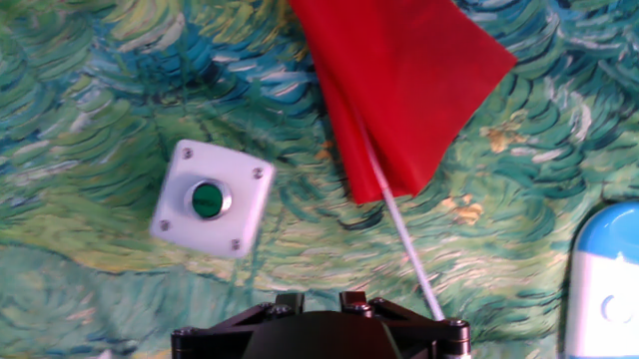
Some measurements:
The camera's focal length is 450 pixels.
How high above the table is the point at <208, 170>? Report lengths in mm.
72

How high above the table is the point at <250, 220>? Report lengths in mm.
70

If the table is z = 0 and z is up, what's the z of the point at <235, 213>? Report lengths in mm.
71

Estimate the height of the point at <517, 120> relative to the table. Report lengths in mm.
0

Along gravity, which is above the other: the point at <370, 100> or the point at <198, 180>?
point at <198, 180>

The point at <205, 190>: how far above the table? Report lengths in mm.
82

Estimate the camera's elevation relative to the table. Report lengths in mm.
400

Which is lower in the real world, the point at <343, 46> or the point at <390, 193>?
point at <390, 193>

